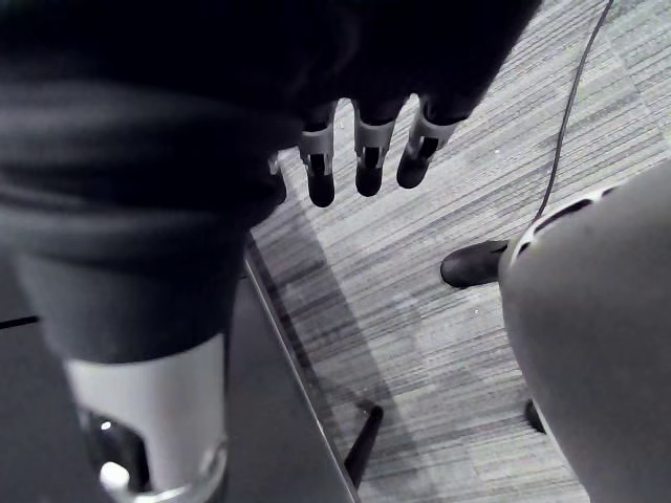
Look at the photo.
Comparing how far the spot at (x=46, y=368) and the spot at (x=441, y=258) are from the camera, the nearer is the spot at (x=46, y=368).
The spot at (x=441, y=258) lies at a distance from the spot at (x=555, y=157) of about 24.2cm.
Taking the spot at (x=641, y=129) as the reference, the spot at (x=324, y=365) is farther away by 26.4cm.
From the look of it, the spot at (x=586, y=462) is 16.0cm from the camera.
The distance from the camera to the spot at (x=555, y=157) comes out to 52.1cm.
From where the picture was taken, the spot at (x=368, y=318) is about 68.1cm away.
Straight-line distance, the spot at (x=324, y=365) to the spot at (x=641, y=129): 70.6cm.
